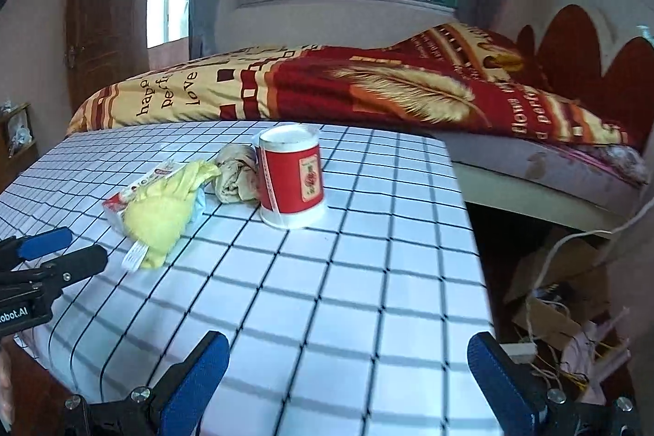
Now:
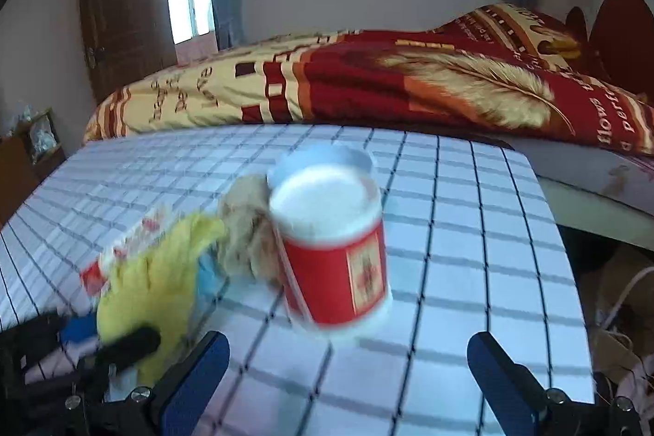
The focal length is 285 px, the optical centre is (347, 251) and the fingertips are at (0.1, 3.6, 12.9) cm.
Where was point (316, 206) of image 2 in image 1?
[284, 136]
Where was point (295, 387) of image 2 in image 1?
[265, 251]
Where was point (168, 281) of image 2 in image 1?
[177, 197]
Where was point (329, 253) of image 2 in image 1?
[290, 155]
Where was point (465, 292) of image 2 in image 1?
[373, 230]
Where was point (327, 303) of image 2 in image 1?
[287, 194]
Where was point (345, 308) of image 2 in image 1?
[297, 197]
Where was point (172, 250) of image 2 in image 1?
[182, 178]
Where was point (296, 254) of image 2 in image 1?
[271, 158]
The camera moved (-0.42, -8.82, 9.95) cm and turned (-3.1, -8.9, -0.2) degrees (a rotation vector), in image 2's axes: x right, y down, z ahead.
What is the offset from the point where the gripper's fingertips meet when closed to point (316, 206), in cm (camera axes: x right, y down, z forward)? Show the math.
Match in image 1: (284, 136)
Lens distortion: too large to triangulate
Depth by eye ≈ 12.5 cm
Right of the camera = (x - centre x) × depth / focal length = (316 - 347) × 12.5 / 285 = -1.4 cm
Down from the camera = (y - centre y) × depth / focal length = (206 - 251) × 12.5 / 285 = -2.0 cm
From the fingertips = (right, down, depth) - fingertips = (-1.4, -2.0, 12.5) - (0.1, 3.6, 12.9) = (-1.5, -5.6, -0.4) cm
If I closed now, would that point be between the fingertips? no
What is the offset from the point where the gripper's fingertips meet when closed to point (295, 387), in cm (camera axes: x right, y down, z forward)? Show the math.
Match in image 1: (265, 251)
Lens distortion: too large to triangulate
Depth by eye ≈ 14.3 cm
Right of the camera ≈ -2.9 cm
Down from the camera ≈ 7.5 cm
From the fingertips = (right, down, depth) - fingertips = (-2.9, 7.5, 14.3) - (0.1, 3.6, 12.9) = (-3.0, 3.9, 1.4) cm
If I closed now, would that point be between the fingertips? no
